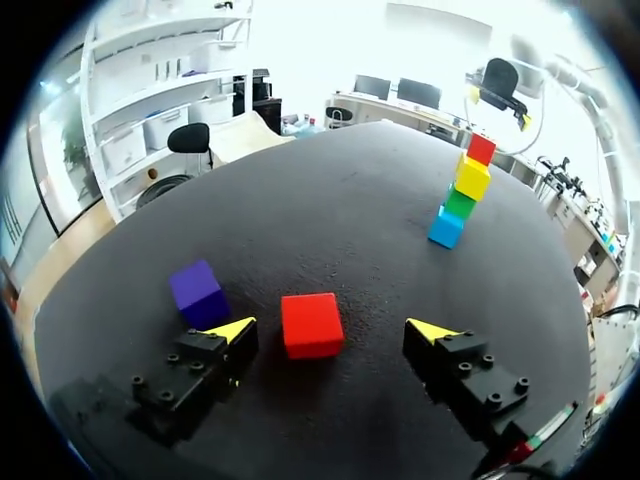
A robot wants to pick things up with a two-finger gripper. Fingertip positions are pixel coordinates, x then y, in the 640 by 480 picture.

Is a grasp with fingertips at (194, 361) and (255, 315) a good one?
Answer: No

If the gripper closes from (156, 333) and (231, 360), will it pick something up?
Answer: No

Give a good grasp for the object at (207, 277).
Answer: [[176, 318], [235, 284]]

